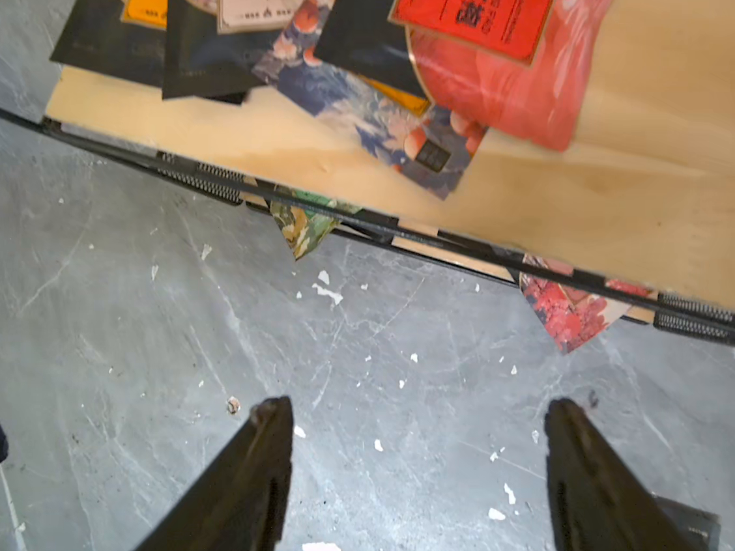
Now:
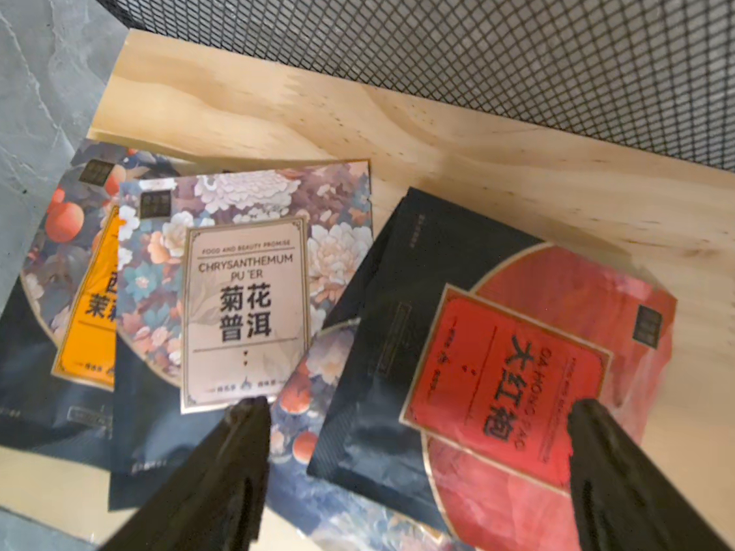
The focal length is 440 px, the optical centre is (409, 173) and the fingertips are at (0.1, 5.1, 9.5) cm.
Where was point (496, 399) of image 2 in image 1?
out of view
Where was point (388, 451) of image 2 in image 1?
[377, 43]
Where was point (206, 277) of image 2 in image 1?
out of view
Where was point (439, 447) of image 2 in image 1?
[420, 35]
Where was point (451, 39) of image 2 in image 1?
out of view
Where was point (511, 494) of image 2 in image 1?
[479, 66]
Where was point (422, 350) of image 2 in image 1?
out of view
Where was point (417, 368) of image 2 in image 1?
out of view
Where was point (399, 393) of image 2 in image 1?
[387, 0]
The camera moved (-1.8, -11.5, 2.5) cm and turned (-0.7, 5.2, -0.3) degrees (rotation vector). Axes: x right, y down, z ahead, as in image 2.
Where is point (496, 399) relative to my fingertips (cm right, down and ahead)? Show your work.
Match in image 1: out of view, so can't triangulate
Depth ≈ 12.3 cm
Right of the camera ≈ 2.4 cm
Down from the camera ≈ 5.9 cm
From the fingertips = (right, down, depth) − fingertips = (2.4, 5.9, 12.3) − (0.1, 5.1, 9.5) = (2.3, 0.8, 2.8) cm
Between the fingers? no
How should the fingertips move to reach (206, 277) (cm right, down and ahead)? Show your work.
Match in image 1: out of view, so can't triangulate
Depth ≈ 13.5 cm
Right of the camera ≈ -6.3 cm
Down from the camera ≈ 3.0 cm
From the fingertips = (right, down, depth) − fingertips = (-6.3, 3.0, 13.5) − (0.1, 5.1, 9.5) = (-6.4, -2.1, 4.0) cm
Between the fingers? no
